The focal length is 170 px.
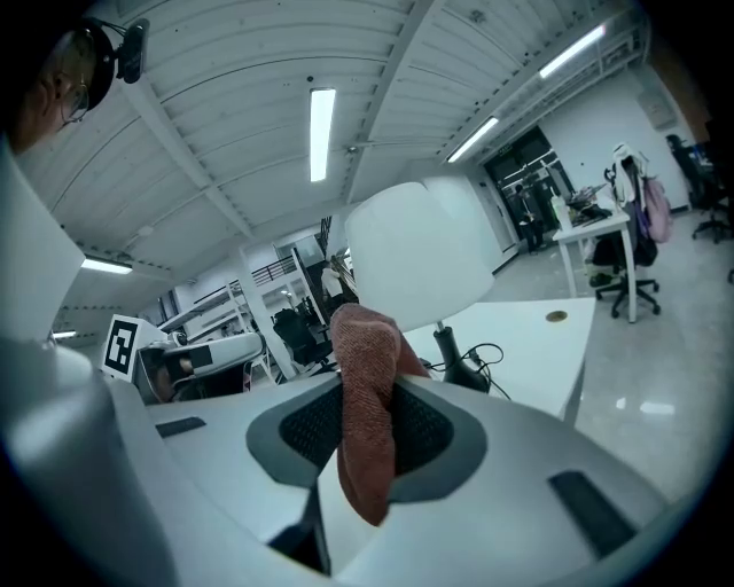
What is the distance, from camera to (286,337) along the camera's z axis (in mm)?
2167

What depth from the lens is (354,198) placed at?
3443mm

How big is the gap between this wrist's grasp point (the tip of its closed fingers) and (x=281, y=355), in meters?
3.187

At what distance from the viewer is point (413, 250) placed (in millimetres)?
204

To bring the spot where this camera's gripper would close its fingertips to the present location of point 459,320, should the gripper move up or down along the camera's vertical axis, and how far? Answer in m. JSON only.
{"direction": "down", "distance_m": 0.060}

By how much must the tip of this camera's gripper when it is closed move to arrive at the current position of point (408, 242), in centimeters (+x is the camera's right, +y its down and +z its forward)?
(5.6, -11.2, 10.0)

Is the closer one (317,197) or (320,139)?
(320,139)

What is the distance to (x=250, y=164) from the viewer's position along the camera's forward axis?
153.2cm

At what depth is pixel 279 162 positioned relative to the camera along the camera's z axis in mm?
1695

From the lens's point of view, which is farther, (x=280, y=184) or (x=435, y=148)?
(x=435, y=148)

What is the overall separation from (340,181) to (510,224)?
13.410 feet

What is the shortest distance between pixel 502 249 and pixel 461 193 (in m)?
1.563

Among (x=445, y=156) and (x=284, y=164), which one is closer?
(x=284, y=164)

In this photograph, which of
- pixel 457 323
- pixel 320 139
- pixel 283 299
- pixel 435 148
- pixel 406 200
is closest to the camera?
pixel 406 200

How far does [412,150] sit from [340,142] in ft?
4.633

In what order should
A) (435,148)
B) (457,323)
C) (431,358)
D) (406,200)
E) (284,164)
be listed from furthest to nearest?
(435,148) > (284,164) > (457,323) > (431,358) > (406,200)

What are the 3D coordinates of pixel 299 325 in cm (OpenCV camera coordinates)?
(-101.7, 51.7, 242.3)

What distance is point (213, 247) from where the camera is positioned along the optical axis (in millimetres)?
2547

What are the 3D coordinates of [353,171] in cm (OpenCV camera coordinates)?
(-23.9, -187.3, 241.5)

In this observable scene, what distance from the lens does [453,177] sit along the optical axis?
3067mm

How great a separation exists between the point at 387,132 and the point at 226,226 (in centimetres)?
289.4

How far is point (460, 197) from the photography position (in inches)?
120.12

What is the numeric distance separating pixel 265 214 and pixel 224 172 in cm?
125.8

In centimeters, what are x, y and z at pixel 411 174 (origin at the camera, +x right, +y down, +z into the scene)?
(80.7, -220.8, 291.1)

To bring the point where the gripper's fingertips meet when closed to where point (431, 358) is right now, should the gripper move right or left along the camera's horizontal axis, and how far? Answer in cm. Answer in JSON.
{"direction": "right", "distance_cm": 18.8}

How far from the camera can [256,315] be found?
266.6 cm

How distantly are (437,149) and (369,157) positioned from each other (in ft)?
4.720
